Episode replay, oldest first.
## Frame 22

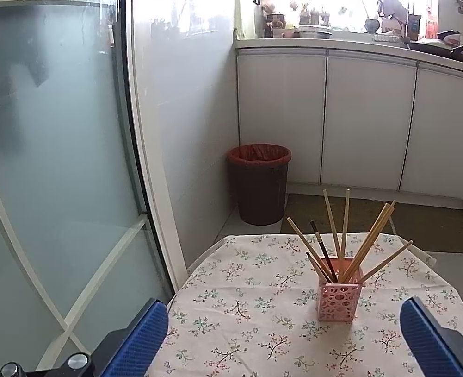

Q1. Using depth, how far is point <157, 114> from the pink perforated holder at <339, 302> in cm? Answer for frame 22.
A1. 60.7 cm.

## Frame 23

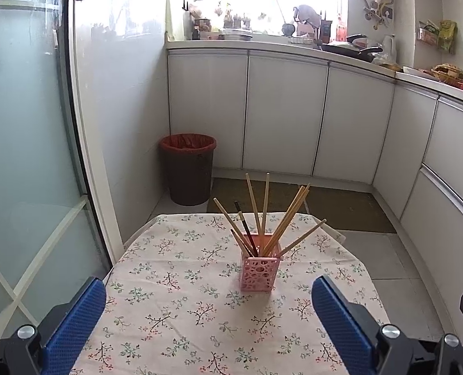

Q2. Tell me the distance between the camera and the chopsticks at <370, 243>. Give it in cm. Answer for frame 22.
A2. 43.7 cm.

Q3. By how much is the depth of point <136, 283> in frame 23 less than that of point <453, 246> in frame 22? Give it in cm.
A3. 44.8 cm.

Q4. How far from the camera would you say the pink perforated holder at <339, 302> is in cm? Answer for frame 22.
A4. 43.4 cm.

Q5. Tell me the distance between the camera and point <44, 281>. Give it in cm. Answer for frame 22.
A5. 26.4 cm.

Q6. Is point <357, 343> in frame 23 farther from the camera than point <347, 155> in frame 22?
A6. No.

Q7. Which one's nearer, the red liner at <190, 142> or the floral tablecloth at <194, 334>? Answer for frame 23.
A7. The floral tablecloth.

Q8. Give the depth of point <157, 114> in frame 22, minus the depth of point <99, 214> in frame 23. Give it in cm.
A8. 23.3 cm.

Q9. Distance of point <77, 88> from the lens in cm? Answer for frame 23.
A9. 35.5 cm.

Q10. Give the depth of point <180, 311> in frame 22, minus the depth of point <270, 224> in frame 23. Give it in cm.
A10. -15.6 cm.

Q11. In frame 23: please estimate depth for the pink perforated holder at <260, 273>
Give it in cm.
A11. 47.0 cm.

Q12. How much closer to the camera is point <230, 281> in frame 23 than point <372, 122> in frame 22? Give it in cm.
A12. 63.1 cm.

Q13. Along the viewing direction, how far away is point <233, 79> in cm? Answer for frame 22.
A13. 121.1 cm.

